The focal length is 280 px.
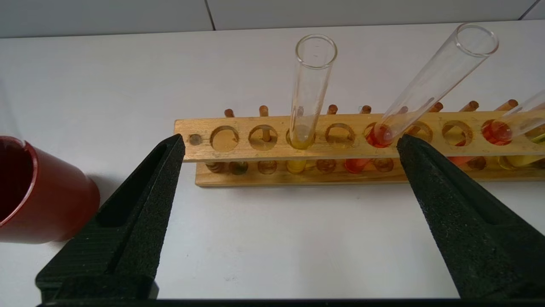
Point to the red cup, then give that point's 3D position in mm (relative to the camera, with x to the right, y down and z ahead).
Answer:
[38,200], at (-178, 38, 210)

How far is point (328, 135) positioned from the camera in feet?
0.73

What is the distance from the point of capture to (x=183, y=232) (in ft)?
0.91

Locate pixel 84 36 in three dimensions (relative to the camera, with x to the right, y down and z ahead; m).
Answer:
(-0.263, -0.163, 0.386)

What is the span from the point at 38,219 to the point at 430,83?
29.1 centimetres

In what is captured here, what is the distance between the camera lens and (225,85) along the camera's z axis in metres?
0.34

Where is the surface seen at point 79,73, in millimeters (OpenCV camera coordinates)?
(-252, -102, 360)

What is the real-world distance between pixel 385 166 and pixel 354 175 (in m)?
0.04

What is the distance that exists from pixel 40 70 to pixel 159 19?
0.18 m

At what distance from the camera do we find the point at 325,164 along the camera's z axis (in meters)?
0.28

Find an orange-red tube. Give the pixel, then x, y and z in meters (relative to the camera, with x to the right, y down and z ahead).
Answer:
[425,83], at (0.081, -0.035, 0.142)

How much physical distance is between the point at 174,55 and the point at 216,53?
56mm

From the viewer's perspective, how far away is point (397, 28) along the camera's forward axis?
0.37m

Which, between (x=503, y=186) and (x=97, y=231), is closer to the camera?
(x=97, y=231)

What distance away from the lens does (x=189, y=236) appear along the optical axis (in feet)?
0.90

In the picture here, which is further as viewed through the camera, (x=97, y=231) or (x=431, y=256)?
(x=431, y=256)

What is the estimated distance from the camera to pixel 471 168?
279 mm

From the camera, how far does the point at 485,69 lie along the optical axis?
1.106ft
